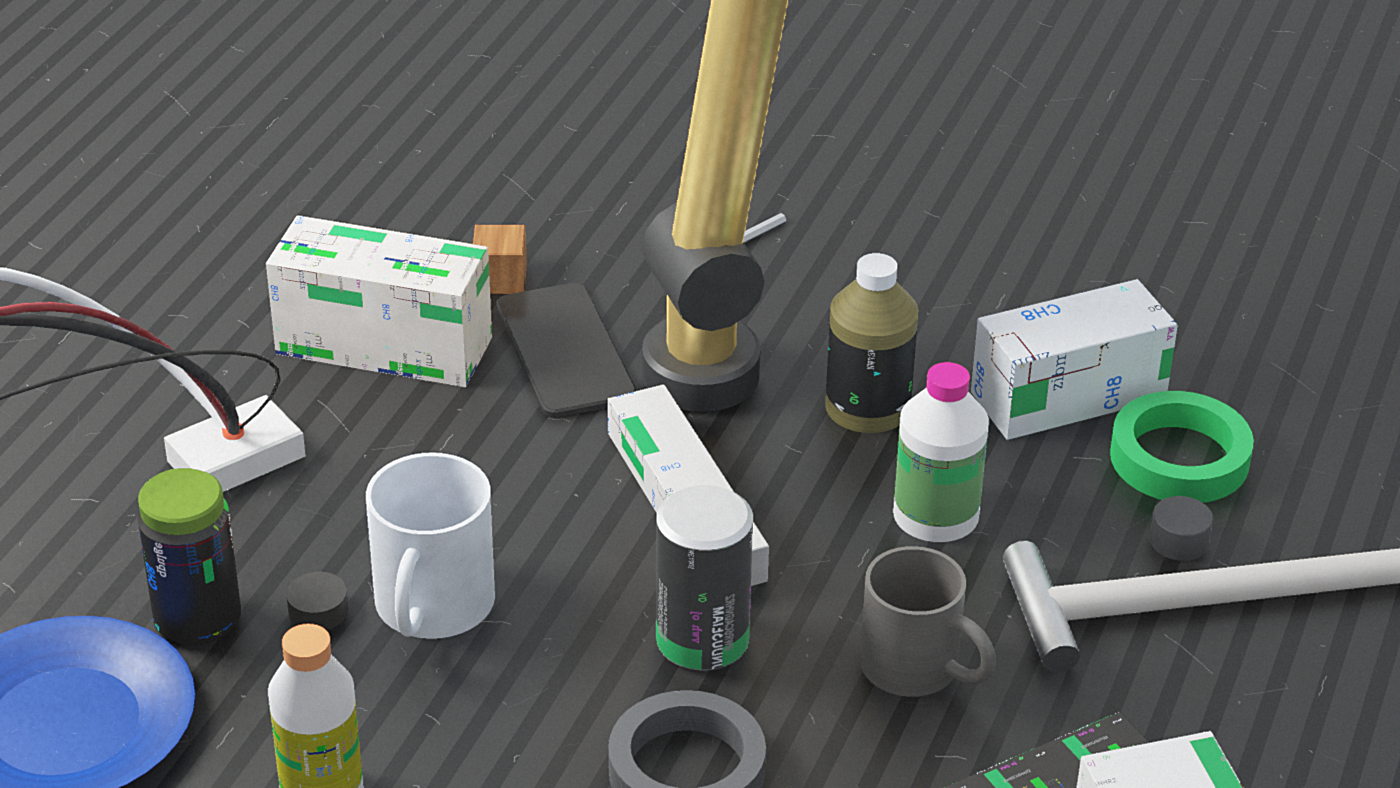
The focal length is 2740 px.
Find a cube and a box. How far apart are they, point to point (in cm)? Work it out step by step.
Cube: pixel (504, 256), depth ≈ 223.6 cm
Box: pixel (380, 300), depth ≈ 213.1 cm
Difference in the image plane ≈ 9.7 cm
Depth difference = 223.6 − 213.1 = 10.5 cm
Distance = √(difference in the image plane² + depth difference²) = √(9.7² + 10.5²) = 14.3 cm
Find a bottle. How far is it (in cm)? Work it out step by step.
Location: (314, 715)
Edge pixels: (270, 711), (355, 703)
Apparent span = √((355 − 270)² + (711 − 703)²) = 85 px
Actual span ≈ 5.5 cm
Depth = focal length × actual span ÷ apparent span = 2740 × 5.5 ÷ 85 = 177.3 cm
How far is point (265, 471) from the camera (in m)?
2.077
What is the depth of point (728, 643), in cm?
190.7
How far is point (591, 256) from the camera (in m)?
2.304
